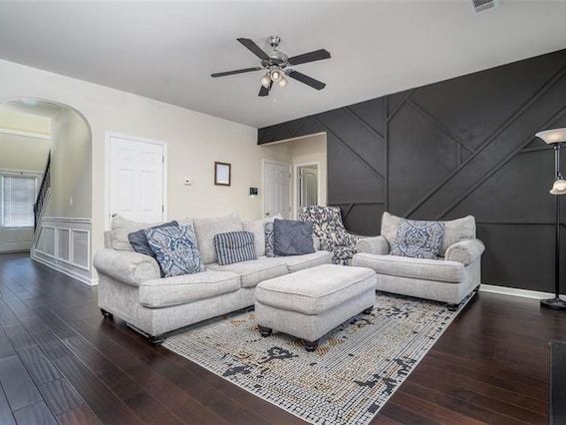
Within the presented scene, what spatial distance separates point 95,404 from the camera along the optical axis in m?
1.60

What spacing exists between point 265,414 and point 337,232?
3.35m

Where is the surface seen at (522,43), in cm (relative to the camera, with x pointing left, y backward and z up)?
(-256, -305, 180)

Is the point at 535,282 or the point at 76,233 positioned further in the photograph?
the point at 76,233

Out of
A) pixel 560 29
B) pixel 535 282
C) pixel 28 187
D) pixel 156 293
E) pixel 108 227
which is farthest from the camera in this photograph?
pixel 28 187

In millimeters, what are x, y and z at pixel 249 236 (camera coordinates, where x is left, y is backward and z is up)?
(388, -3525, -289)

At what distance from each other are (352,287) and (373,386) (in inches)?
33.2

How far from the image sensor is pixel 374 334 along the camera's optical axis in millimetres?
2379

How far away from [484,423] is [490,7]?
308cm

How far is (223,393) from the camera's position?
1.66m

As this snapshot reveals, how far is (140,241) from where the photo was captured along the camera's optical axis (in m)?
2.69

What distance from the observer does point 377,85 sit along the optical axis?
13.7ft

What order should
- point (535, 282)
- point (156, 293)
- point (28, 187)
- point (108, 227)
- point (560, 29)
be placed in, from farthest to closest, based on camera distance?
1. point (28, 187)
2. point (108, 227)
3. point (535, 282)
4. point (560, 29)
5. point (156, 293)

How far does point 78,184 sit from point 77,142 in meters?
0.70

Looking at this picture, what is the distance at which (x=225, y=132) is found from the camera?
5917mm

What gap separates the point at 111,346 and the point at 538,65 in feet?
17.0

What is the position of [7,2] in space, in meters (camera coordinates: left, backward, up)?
(2.29, -2.57, 1.75)

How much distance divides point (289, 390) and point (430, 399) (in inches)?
30.1

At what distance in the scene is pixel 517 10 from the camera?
8.25ft

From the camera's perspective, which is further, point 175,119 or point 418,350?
point 175,119

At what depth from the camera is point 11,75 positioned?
3.67m

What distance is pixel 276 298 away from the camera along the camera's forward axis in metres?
2.27

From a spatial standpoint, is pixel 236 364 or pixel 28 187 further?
pixel 28 187
